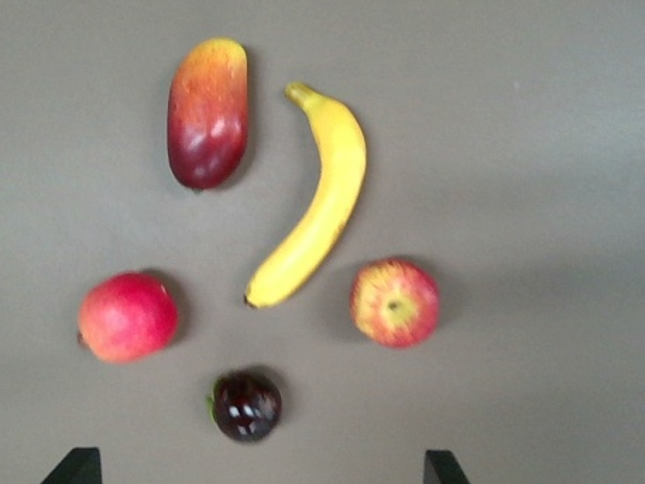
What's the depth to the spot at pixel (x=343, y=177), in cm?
about 43.9 centimetres

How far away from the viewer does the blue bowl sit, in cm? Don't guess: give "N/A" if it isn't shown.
N/A

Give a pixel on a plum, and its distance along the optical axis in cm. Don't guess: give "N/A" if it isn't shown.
(x=247, y=402), 44.3 centimetres

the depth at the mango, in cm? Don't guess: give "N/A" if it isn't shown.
about 42.2 centimetres

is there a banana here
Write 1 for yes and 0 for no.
1

